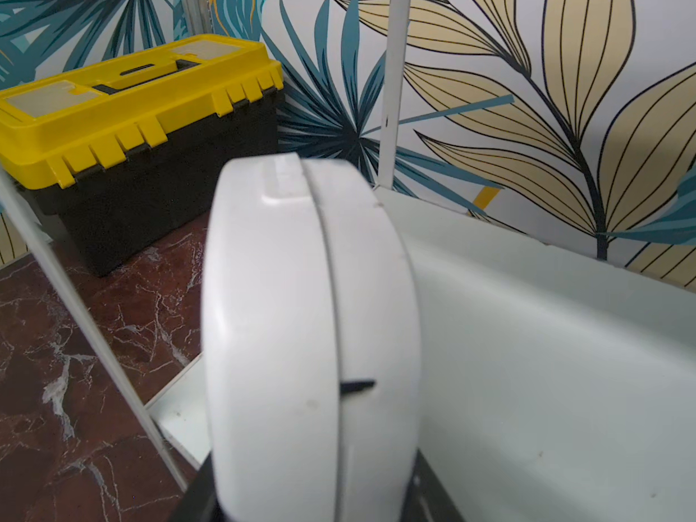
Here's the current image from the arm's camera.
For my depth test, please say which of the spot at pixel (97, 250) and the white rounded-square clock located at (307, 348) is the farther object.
spot at pixel (97, 250)
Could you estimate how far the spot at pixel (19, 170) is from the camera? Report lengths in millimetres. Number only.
322
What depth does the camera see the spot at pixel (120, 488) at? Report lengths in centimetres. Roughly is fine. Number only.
28
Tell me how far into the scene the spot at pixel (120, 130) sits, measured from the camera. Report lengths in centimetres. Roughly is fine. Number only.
37
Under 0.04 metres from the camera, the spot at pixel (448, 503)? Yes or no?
no
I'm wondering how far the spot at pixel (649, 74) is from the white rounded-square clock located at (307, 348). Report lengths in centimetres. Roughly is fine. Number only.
48
